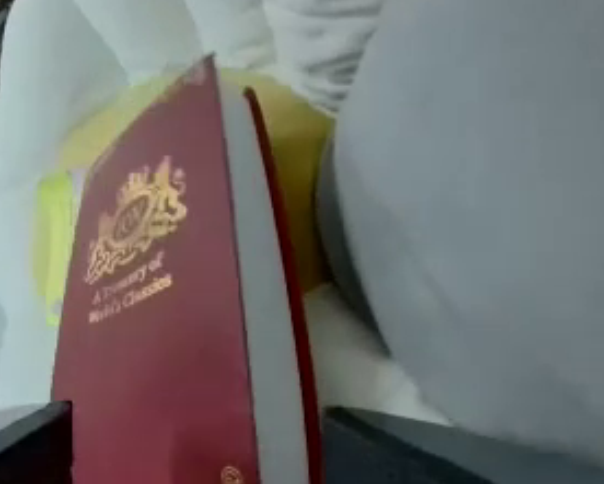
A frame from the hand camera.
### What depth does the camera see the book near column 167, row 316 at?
From the lens, the book near column 167, row 316 is about 11.3 centimetres away.

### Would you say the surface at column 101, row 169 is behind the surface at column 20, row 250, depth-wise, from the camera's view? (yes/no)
no

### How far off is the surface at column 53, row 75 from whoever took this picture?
The depth at the surface at column 53, row 75 is 36.0 centimetres.

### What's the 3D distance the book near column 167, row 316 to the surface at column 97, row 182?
The segment joining the book near column 167, row 316 and the surface at column 97, row 182 has a length of 11.6 centimetres.

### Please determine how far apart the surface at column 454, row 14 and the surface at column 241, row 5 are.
Taking depth into account, the surface at column 454, row 14 and the surface at column 241, row 5 are 24.4 centimetres apart.

